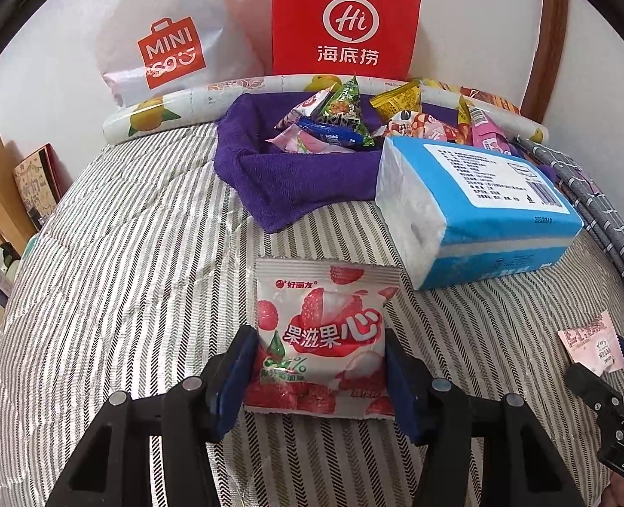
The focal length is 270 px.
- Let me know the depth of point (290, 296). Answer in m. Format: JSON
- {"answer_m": 0.104}
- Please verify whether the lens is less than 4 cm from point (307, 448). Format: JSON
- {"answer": false}
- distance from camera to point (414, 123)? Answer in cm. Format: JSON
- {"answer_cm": 20.7}
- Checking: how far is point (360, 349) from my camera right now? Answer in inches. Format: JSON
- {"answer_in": 3.7}
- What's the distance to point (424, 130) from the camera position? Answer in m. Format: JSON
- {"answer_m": 0.202}
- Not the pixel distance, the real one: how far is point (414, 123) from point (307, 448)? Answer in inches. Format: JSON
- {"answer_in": 9.9}
